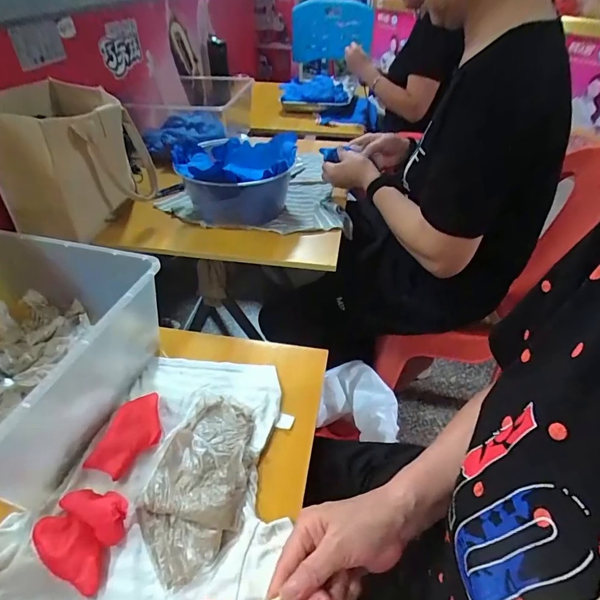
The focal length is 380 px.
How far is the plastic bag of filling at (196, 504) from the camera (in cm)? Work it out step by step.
Endpoints: (245, 406), (161, 583)
True span ≈ 21.3 cm
Span in the image = sqrt((245 - 161)^2 + (583 - 406)^2) = 196 px
Depth = focal length * true span / span in the image = 380 * 21.3 / 196 = 41.3 cm
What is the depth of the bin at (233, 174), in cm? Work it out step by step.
Endpoints: (172, 161), (296, 161)
True span ≈ 24.7 cm
Span in the image = 296 - 172 = 124 px
Depth = focal length * true span / span in the image = 380 * 24.7 / 124 = 75.7 cm
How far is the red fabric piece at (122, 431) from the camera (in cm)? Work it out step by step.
Endpoints: (157, 394), (107, 474)
True span ≈ 11.2 cm
Span in the image = sqrt((157 - 107)^2 + (474 - 394)^2) = 94 px
Depth = focal length * true span / span in the image = 380 * 11.2 / 94 = 45.3 cm
